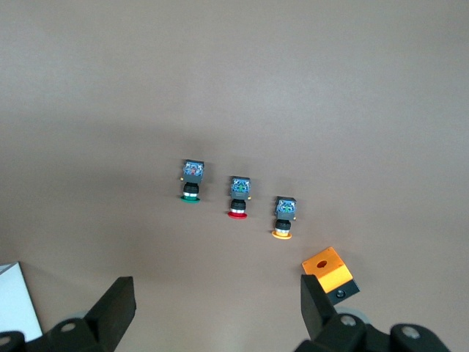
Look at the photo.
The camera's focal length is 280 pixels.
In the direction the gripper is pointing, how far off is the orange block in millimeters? 360
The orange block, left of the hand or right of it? right
